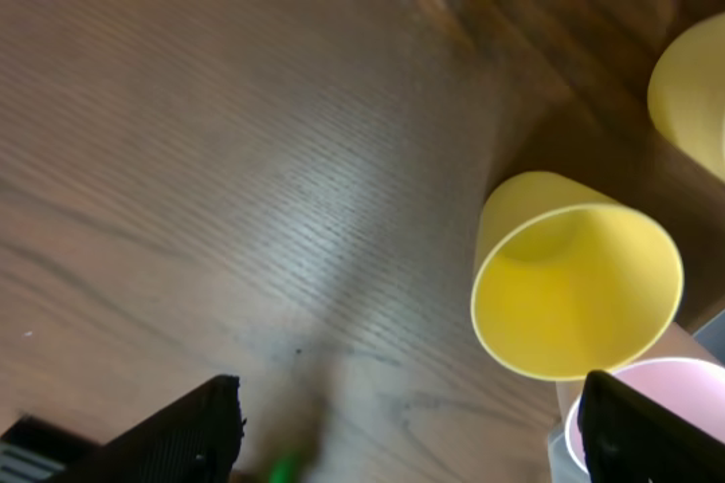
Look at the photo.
Which side is the pink bowl at 688,384 on compared to the yellow bowl at 577,287 in the image, right or left?
[A] left
[B] right
B
Going by the picture alone, is the yellow bowl at 577,287 up or down from the pink bowl at 688,384? Choose one.
[A] down
[B] up
B
Is advancing the gripper 13 centimetres too little to take its fingertips up to the pink bowl at 688,384?
[A] No
[B] Yes
A
